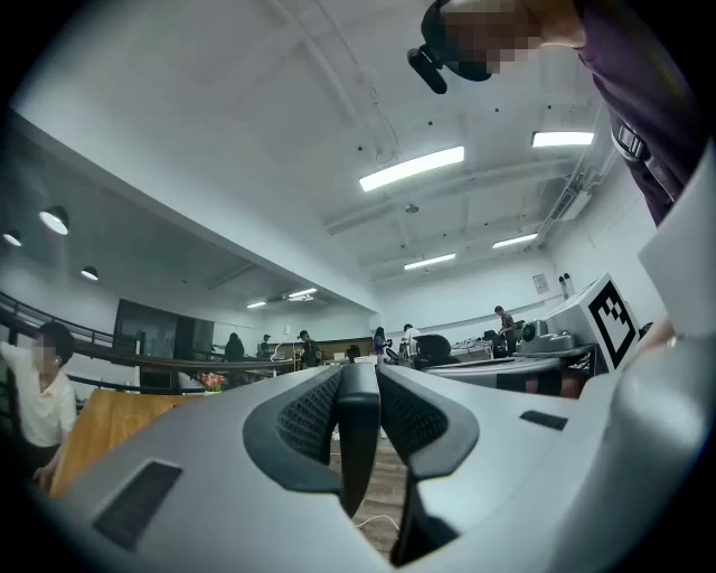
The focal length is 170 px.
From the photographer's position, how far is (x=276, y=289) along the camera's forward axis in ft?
20.75

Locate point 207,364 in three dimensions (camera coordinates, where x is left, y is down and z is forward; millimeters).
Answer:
(1357, 714, 1140)

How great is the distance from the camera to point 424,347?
3.985ft

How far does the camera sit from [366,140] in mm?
2137

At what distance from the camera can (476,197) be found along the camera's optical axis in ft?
9.83

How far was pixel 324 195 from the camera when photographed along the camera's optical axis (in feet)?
9.91

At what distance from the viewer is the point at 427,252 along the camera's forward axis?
181.63 inches

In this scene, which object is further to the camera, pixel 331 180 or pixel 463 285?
pixel 463 285

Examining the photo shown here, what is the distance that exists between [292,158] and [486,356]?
5.93 metres

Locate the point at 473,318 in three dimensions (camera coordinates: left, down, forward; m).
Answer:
(-3.614, 1.046, 4.662)

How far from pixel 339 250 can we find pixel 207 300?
585.5 centimetres

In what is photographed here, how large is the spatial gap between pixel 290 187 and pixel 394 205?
2.02m

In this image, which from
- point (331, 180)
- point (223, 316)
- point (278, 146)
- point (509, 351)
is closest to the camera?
point (278, 146)

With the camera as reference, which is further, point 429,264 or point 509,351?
point 429,264

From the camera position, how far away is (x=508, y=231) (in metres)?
3.55

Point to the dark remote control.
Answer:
[358, 449]

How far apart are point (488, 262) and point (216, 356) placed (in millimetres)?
8644

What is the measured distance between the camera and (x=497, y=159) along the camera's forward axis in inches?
85.21
